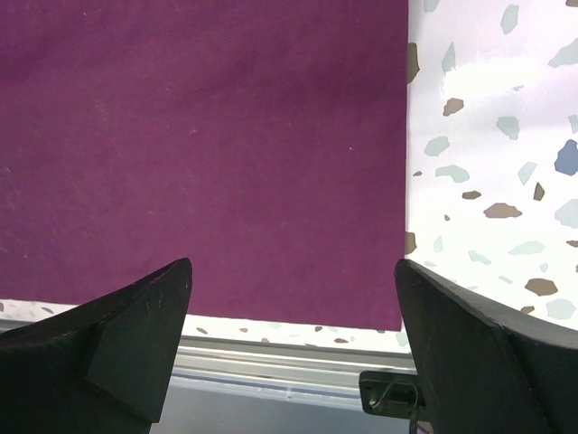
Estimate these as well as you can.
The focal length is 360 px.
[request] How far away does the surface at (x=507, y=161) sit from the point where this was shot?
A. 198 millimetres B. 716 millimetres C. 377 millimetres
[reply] A
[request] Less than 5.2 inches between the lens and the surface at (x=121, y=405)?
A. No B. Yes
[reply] B
